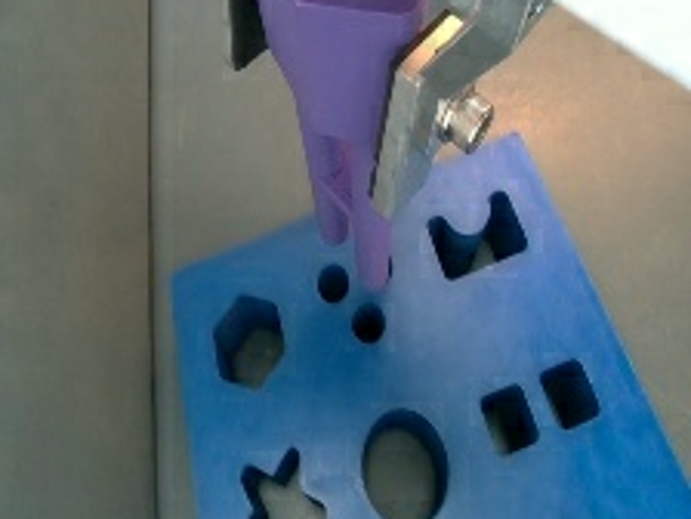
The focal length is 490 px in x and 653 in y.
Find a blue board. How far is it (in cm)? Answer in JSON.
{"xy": [488, 341], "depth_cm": 25.9}
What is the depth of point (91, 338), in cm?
30.5
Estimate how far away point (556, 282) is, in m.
0.265
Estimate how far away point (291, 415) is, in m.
0.259
